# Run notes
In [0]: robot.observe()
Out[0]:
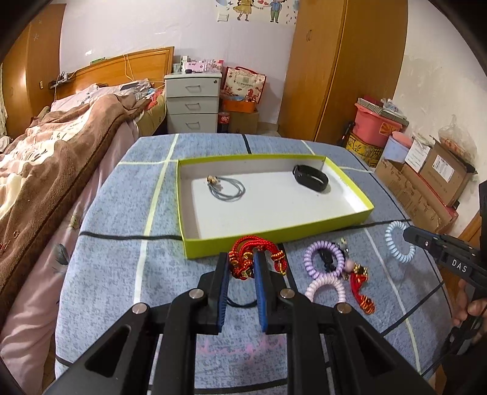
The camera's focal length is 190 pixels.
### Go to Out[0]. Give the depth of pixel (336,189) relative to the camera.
I'd estimate 31.3 centimetres.

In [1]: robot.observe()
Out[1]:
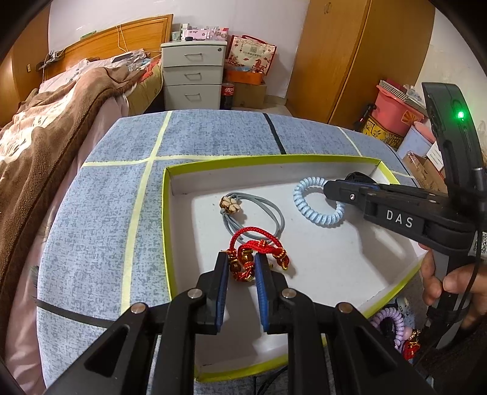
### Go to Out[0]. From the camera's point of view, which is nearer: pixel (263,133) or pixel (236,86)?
Pixel (236,86) is closer to the camera.

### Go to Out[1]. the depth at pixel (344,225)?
Around 16.9 centimetres.

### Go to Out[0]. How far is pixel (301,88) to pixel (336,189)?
Somewhere around 124.8 centimetres.

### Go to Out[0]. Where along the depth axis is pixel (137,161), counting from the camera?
It's 30.6 centimetres away.

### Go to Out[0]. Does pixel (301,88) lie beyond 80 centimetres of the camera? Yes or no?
yes

